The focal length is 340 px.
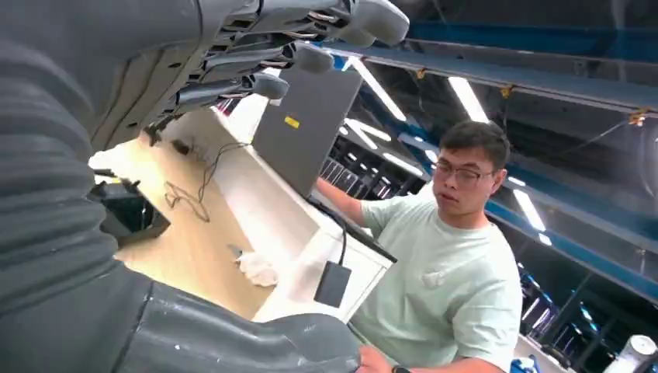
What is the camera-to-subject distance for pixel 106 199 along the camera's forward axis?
0.569 metres

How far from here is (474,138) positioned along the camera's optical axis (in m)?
0.766

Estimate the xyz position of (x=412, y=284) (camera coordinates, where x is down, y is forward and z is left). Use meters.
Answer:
(0.244, 0.860, -0.216)

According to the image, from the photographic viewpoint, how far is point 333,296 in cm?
55.2

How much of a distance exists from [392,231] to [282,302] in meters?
0.504

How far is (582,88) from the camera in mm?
2173

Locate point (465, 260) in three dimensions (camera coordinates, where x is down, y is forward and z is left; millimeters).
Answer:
(174, 808, -330)

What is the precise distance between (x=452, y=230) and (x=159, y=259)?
2.225 feet

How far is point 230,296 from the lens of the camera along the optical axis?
66.4 centimetres

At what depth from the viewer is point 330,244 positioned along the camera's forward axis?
1.903 ft

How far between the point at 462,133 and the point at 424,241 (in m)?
0.298

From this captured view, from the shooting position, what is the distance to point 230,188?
131.9cm

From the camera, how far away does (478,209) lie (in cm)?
82.9

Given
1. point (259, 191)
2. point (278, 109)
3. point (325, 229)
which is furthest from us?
point (259, 191)

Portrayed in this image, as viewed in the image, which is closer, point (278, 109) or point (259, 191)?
point (278, 109)

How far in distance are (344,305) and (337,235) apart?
16.6 cm

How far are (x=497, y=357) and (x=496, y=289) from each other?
0.456ft

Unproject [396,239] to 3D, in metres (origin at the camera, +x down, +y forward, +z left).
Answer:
(0.147, 0.968, -0.196)

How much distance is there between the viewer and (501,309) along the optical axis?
2.347ft

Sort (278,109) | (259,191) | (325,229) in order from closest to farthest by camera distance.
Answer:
(325,229) → (278,109) → (259,191)

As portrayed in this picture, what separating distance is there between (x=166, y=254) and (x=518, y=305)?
0.746 meters

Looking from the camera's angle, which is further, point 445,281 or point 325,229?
point 445,281
